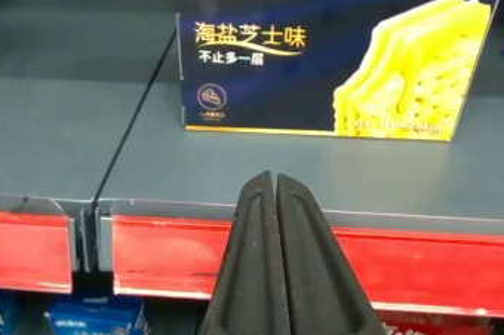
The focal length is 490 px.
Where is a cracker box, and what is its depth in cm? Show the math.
Pixel: (334, 27)
Opposite edges: (178, 39), (483, 39)
Size in pixels = 483 - 178 = 305 px
Physical size ≈ 16.3 cm
Depth = focal length × physical size / size in pixels = 490 × 16.3 / 305 = 26.2 cm
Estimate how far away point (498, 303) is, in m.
0.25
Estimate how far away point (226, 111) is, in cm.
29.2
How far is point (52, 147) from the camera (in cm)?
28.6
